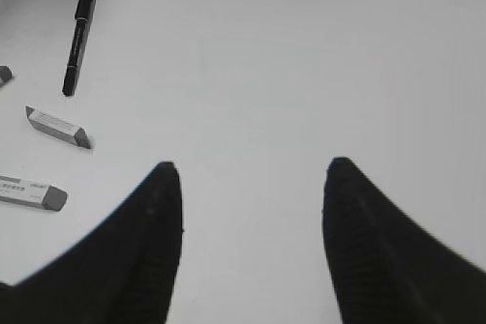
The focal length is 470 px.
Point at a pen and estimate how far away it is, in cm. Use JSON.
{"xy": [85, 3], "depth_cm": 47.4}
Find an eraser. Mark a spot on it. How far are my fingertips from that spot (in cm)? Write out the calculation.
Where the fingertips would meet: at (256, 198), depth ≈ 12.1 cm
Eraser: at (44, 122), depth ≈ 38.3 cm
Forward = object depth - fingertip depth = 38.3 - 12.1 = 26.2 cm
Right of the fingertips ≈ -17.2 cm
Down from the fingertips ≈ -0.7 cm
Straight-line distance = sqrt(forward^2 + right^2 + down^2) = sqrt(26.2^2 + (-17.2)^2 + (-0.7)^2) = 31.3 cm
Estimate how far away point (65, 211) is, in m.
0.349
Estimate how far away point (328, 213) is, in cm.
11.4
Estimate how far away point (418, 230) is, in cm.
8.7
